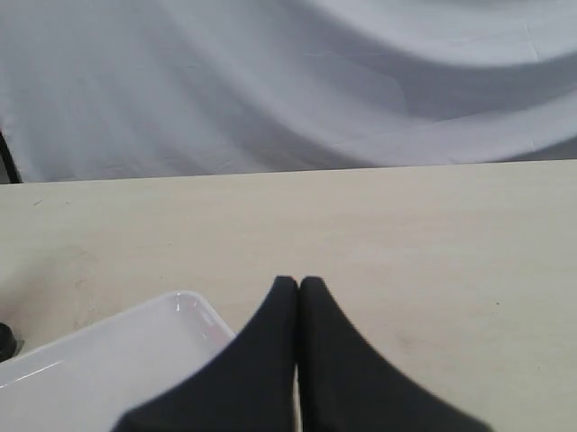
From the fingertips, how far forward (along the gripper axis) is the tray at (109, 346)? 23 cm
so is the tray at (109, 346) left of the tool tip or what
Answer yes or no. Yes
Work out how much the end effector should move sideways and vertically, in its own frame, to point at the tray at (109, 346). Left: 16 cm; down: 19 cm
